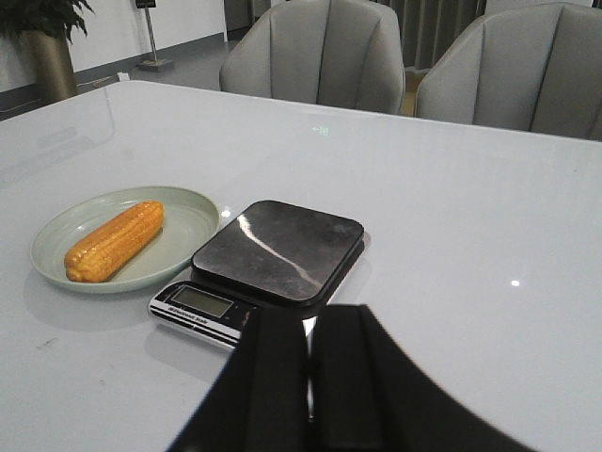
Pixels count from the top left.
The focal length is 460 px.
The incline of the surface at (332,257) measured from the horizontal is 0°.
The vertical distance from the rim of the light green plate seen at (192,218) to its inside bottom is 0.9 inches.
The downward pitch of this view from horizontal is 32°.
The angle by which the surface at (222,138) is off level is 0°.
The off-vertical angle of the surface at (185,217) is 80°.
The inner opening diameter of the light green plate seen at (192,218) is 7.6 inches.
